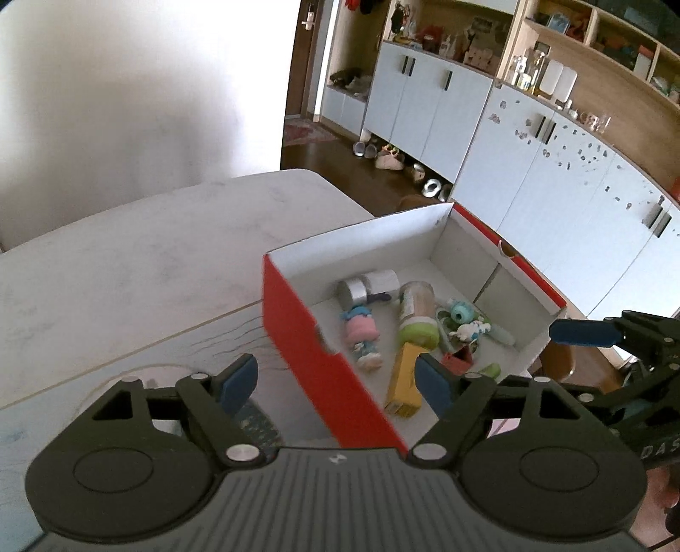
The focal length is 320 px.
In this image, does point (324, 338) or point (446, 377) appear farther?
point (324, 338)

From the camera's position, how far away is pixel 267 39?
0.860m

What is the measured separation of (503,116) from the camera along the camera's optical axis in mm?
1456

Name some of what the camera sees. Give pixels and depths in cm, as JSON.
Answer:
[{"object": "grey tape roll", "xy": [355, 291], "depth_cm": 34.7}, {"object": "pink doll", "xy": [361, 331], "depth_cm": 32.7}, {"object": "remote control", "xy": [255, 421], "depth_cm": 27.1}, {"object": "yellow box", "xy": [404, 382], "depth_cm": 28.9}, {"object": "white roll", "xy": [383, 280], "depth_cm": 36.4}, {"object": "white figurine", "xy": [472, 329], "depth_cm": 34.1}]

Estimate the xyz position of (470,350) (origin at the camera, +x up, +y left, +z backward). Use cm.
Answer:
(-7.0, -13.9, -30.5)

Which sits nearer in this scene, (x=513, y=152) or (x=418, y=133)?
(x=513, y=152)

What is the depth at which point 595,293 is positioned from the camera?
135.5 cm

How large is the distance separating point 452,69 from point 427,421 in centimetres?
205.4

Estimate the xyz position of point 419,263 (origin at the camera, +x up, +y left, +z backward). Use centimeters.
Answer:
(2.9, -12.0, -45.3)

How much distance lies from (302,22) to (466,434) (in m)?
3.062

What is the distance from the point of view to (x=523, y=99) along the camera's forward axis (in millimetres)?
1309

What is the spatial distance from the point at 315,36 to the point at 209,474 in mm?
3125

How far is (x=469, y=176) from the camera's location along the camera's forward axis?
1.811 meters

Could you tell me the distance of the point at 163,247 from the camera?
39.5 centimetres

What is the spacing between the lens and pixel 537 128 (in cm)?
132.2

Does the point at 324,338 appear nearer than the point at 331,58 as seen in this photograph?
Yes

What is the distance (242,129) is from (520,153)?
145.4cm

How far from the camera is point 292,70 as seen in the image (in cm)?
238.2
